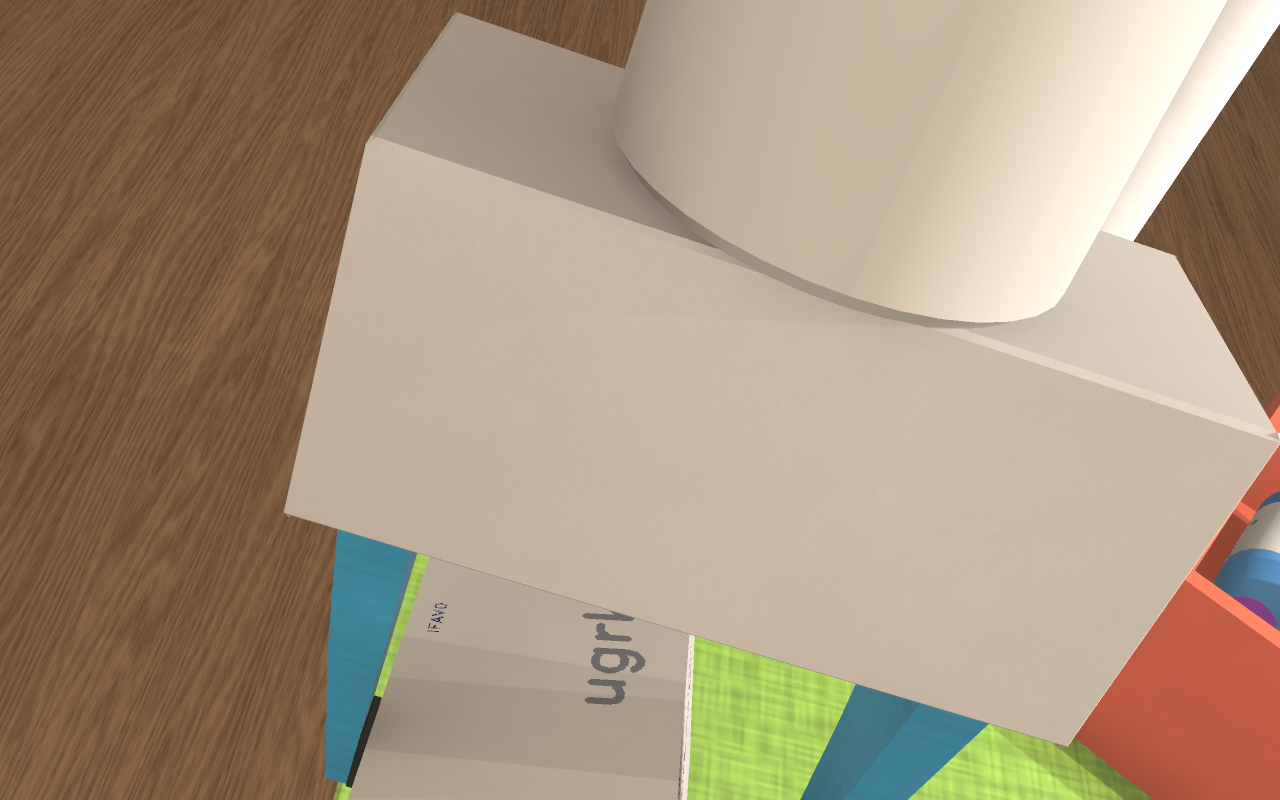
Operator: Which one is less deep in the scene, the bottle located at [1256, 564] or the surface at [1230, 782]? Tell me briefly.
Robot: It's the surface at [1230, 782].
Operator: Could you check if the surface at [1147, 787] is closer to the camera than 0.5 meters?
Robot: Nope
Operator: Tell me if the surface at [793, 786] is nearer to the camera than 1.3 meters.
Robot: Yep
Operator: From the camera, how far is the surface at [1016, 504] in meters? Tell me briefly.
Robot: About 0.189 meters from the camera.
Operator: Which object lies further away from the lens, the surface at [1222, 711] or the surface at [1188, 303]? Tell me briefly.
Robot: the surface at [1222, 711]
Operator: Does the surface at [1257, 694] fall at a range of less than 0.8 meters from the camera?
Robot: Yep
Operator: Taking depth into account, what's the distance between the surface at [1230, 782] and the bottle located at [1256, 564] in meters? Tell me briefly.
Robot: ~0.149 meters
